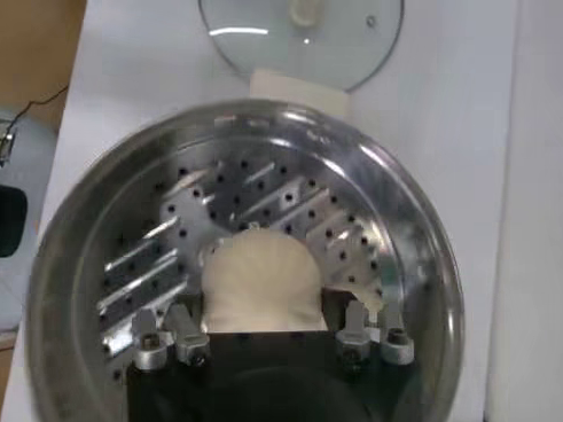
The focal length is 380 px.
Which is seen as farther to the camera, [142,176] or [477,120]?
[477,120]

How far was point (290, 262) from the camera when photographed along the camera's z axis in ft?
0.78

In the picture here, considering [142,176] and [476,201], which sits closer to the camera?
[142,176]

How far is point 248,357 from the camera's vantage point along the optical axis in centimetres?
15.2

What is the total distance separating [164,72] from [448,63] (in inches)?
15.59

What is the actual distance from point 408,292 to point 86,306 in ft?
0.86

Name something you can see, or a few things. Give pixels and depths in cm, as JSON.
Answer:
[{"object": "steamed baozi", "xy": [262, 274], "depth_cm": 23.3}]

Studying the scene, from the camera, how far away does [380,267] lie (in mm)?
329

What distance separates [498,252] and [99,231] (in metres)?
0.51

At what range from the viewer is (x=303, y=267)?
0.24 m

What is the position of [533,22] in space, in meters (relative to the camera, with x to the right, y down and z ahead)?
(0.367, -0.275, 0.581)

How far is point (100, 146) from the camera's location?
46.0 cm

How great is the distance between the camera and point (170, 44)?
19.24 inches

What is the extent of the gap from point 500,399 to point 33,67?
146.6 cm

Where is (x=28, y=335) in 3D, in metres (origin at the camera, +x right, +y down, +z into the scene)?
(-0.162, 0.079, 0.226)

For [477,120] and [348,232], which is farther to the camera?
[477,120]

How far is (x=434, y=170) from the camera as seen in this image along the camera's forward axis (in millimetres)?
536

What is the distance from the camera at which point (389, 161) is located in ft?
0.90
